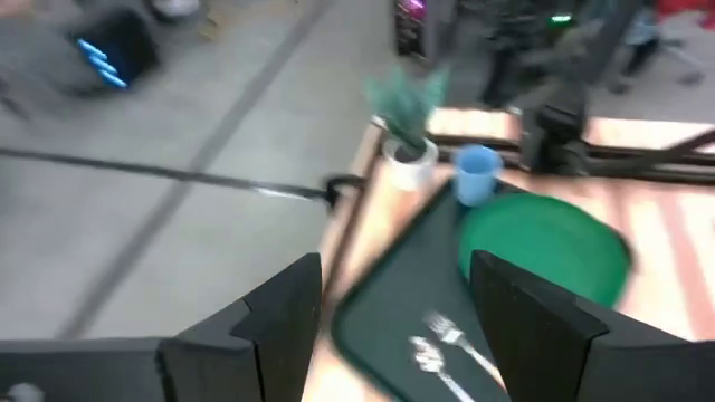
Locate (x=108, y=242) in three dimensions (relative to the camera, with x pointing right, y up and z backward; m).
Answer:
(-1.352, -0.204, -1.922)

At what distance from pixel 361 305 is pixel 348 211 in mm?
198

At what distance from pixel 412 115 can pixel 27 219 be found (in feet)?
8.38

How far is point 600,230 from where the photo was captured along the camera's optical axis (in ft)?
1.97

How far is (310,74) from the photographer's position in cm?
274.3

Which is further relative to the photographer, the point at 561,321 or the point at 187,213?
the point at 187,213

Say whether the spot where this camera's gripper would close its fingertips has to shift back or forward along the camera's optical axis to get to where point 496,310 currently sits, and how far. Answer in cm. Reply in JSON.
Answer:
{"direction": "back", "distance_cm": 2.2}

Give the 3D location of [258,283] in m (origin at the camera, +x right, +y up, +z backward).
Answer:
(-0.468, -0.357, -1.652)

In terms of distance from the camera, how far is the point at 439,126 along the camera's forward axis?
86.7 cm

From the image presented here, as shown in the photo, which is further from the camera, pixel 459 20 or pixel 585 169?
pixel 459 20

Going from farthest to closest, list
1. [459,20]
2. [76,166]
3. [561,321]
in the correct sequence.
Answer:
[459,20] → [76,166] → [561,321]

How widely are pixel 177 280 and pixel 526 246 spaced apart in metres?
1.62

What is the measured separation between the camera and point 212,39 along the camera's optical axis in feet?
11.03

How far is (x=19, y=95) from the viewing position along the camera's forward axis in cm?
305.6

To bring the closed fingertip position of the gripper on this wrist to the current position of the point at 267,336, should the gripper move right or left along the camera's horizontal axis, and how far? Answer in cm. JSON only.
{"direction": "left", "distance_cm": 2.6}

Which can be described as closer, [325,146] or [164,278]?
[164,278]

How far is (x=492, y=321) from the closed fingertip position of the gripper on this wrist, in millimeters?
31

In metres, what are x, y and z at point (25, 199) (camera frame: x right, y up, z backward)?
(-2.098, 0.035, -2.236)

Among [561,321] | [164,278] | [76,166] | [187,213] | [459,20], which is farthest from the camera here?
[459,20]

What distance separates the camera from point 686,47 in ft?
7.22

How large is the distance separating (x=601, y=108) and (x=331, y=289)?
2.08 metres

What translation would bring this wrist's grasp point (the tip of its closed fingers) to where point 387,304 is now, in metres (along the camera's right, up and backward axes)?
(0.033, -0.145, -0.487)

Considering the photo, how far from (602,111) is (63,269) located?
3.00 m

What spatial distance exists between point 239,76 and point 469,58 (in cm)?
175.5

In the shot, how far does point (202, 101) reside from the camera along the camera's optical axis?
2.70m

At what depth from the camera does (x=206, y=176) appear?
7.079 feet

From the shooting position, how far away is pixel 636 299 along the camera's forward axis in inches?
21.65
